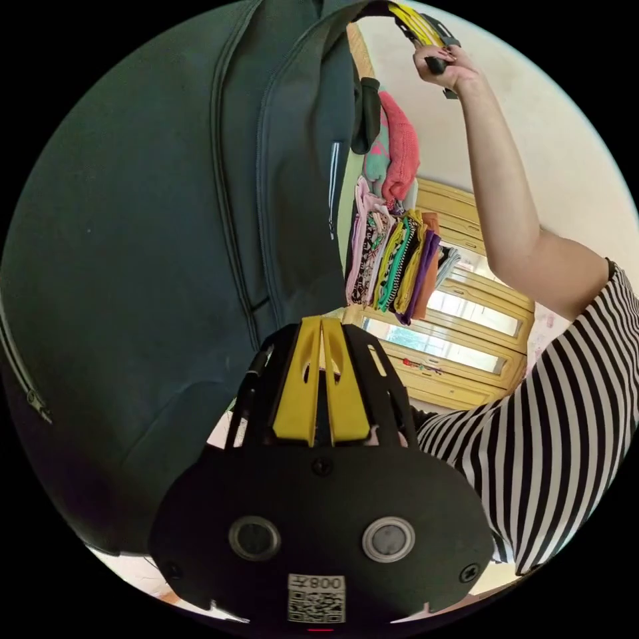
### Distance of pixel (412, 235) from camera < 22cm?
no

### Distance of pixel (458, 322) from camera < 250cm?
yes

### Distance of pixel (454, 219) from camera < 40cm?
no

